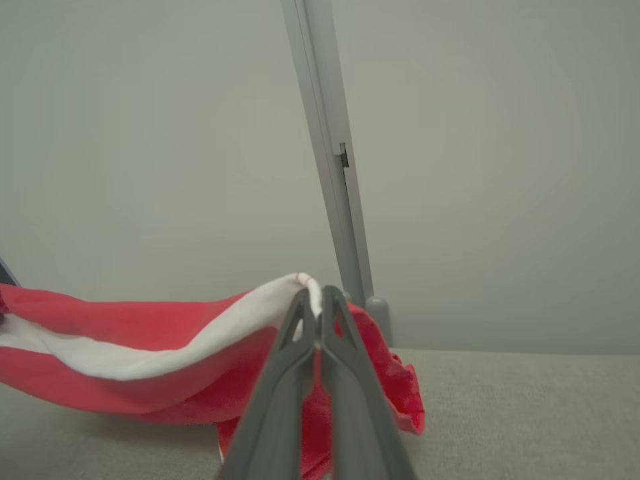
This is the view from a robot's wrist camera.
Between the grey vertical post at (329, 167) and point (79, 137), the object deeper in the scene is point (79, 137).
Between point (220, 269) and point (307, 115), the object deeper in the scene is point (220, 269).
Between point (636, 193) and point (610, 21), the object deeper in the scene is point (636, 193).
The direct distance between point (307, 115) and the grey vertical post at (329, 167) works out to 80 mm.
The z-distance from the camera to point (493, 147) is 422 mm.
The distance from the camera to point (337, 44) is 424 mm.
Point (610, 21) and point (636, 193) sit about 193 mm from each other.
